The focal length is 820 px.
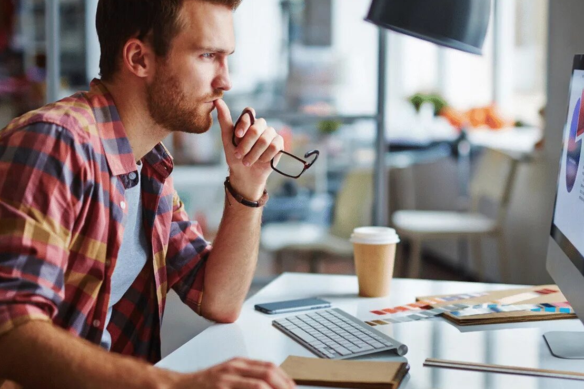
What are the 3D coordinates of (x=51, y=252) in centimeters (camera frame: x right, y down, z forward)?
(-33, 8, 111)

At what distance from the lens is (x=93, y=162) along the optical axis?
1.26 meters

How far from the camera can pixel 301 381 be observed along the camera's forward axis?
43.8 inches

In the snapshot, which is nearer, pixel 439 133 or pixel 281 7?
pixel 281 7

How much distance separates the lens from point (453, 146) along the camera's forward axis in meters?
4.71

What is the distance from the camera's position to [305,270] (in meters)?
3.87

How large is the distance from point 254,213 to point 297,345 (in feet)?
1.21

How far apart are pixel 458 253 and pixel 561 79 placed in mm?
1698

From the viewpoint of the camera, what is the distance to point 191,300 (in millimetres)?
1584

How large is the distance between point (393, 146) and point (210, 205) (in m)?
1.83

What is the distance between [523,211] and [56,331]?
3.42 metres

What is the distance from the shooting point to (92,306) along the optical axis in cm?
131

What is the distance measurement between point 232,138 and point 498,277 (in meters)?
3.14

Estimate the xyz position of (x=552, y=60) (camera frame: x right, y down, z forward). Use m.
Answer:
(1.16, -0.60, 3.62)

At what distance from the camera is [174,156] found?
330 centimetres

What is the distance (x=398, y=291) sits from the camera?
5.54 ft

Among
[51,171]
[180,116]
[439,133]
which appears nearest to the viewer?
[51,171]

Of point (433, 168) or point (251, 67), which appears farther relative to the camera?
point (433, 168)

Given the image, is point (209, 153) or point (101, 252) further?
point (209, 153)

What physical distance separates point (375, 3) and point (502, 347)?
22.8 inches

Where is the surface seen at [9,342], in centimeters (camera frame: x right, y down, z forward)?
(-36, 19, 104)

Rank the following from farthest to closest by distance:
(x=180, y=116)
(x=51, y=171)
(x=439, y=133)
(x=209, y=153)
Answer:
(x=439, y=133) > (x=209, y=153) > (x=180, y=116) > (x=51, y=171)

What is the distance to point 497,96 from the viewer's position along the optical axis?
201 inches
